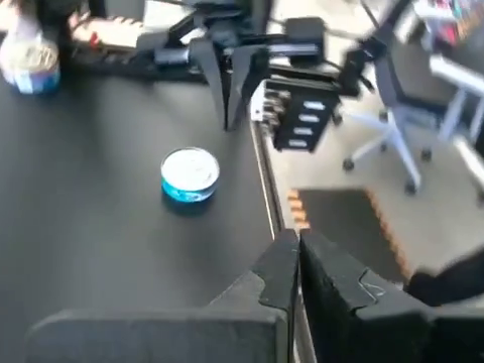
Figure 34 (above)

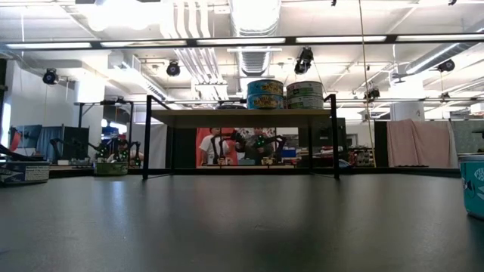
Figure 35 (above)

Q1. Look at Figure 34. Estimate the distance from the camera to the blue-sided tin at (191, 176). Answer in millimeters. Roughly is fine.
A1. Approximately 490 millimetres

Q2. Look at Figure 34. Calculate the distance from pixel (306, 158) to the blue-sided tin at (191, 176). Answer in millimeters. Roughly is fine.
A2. Approximately 1353 millimetres

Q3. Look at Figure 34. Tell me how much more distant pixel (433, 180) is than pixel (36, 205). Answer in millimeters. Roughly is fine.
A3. Approximately 1402 millimetres

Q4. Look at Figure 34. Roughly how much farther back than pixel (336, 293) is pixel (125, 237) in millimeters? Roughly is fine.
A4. Approximately 387 millimetres

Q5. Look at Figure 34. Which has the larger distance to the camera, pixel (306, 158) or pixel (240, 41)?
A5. Pixel (306, 158)

